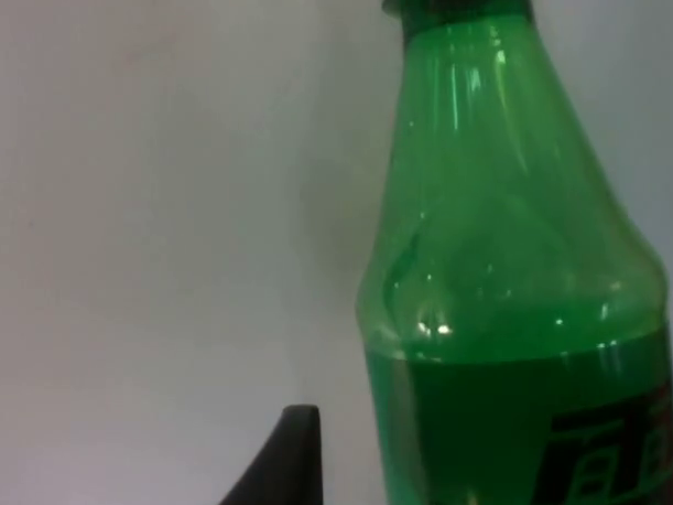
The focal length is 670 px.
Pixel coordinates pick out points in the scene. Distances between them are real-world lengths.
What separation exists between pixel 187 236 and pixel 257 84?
39 mm

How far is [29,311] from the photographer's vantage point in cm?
15.8

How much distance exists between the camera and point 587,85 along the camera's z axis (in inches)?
6.53

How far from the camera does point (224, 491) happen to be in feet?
0.535

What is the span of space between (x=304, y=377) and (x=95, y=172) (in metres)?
0.069

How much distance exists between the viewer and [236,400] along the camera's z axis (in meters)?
0.162

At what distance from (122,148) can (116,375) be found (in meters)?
0.053

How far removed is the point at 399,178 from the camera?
0.526 feet

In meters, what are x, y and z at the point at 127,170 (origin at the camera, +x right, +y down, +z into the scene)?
(-0.049, -0.019, 0.159)

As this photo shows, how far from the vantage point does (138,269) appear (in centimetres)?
16.0

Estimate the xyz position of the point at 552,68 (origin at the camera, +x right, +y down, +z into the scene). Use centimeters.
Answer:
(5.1, -4.3, 16.2)

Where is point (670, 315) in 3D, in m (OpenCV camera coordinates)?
(0.083, 0.016, 0.169)

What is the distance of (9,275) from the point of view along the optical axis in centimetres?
15.8

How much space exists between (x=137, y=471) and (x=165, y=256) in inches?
2.03

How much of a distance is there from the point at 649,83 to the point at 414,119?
0.059 meters

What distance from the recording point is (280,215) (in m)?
0.162

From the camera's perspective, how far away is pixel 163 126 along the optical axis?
159 mm
